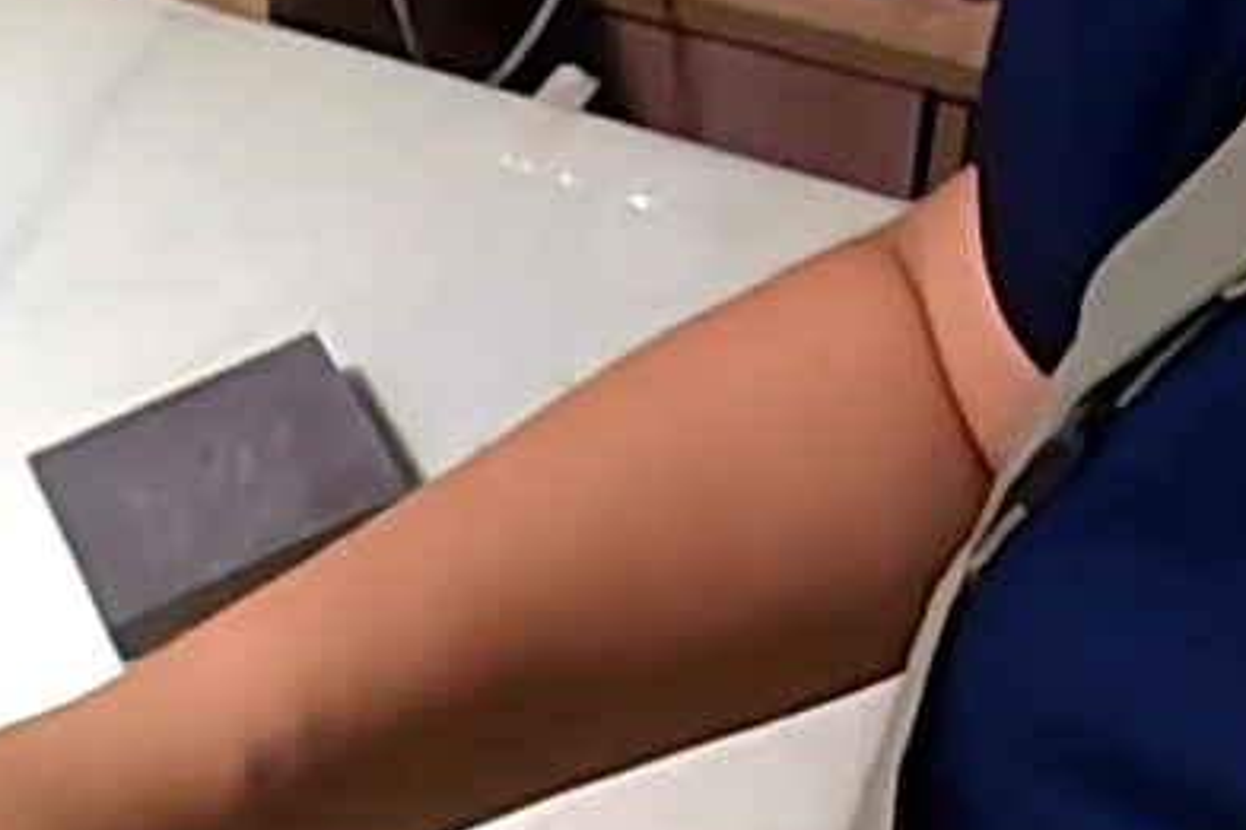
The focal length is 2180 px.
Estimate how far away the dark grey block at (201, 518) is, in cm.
66.2
